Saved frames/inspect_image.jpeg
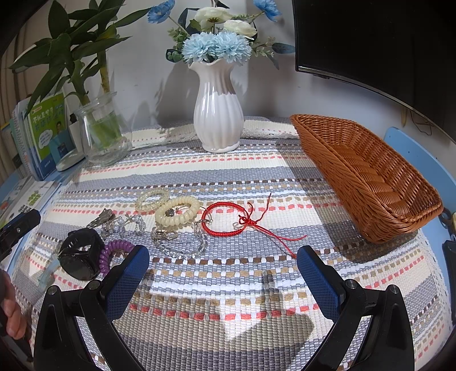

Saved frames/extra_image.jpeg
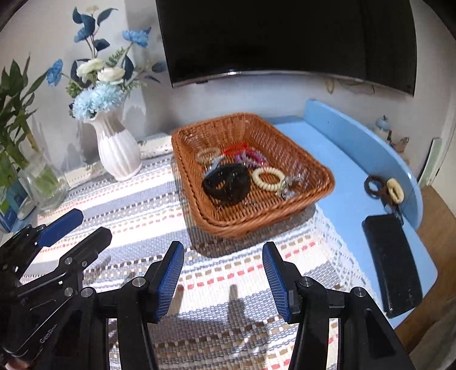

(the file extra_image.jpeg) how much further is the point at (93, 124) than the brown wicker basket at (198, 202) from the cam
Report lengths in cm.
6.8

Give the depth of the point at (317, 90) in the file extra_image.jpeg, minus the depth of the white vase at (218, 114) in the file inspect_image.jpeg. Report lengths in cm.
22.9

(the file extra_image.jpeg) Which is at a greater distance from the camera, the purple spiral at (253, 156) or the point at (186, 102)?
point at (186, 102)

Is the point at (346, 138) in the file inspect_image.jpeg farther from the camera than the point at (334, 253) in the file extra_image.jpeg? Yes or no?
Yes.

